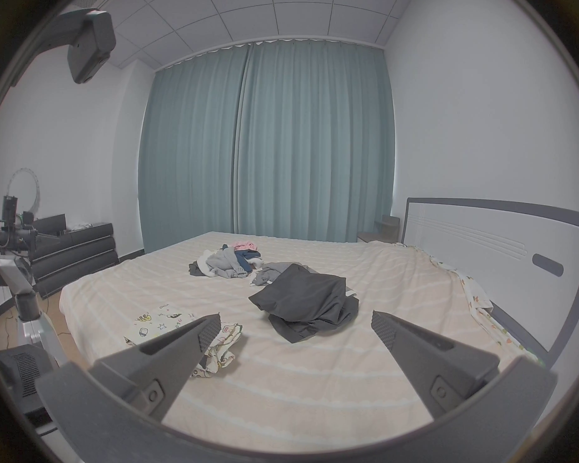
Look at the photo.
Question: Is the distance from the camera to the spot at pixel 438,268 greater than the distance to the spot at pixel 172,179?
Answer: No

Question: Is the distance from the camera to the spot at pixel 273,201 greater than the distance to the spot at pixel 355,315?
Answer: Yes

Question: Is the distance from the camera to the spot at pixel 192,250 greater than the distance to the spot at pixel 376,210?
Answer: No

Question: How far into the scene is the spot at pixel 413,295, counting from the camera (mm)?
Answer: Close to 467 mm.

